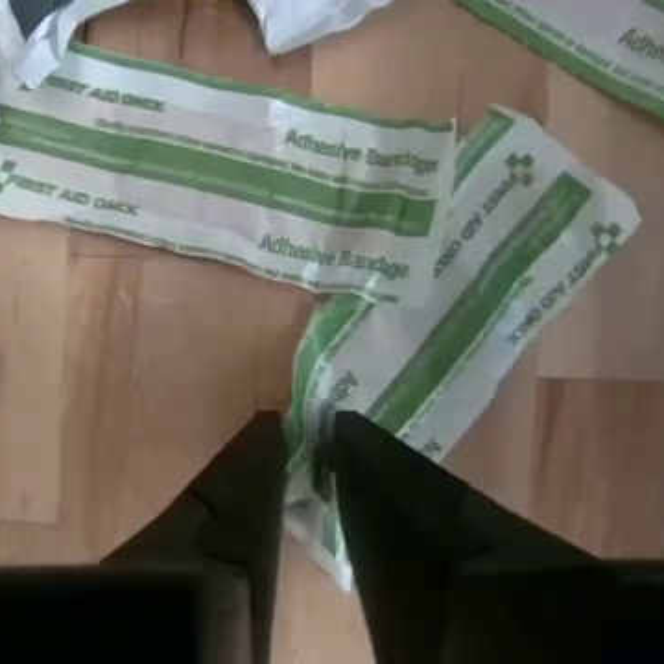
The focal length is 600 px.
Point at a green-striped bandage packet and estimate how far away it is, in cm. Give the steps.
Location: (196, 165)
Opposite edges: (189, 253), (225, 81)
Size in the image = sqrt((225 - 189)**2 + (253 - 81)**2) = 176 px
True size ~ 3.2 cm
Distance from the camera = focal length * true size / size in the image = 600 * 3.2 / 176 = 10.9 cm
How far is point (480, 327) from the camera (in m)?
0.11
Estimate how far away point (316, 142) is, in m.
0.11
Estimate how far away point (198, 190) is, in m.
0.11
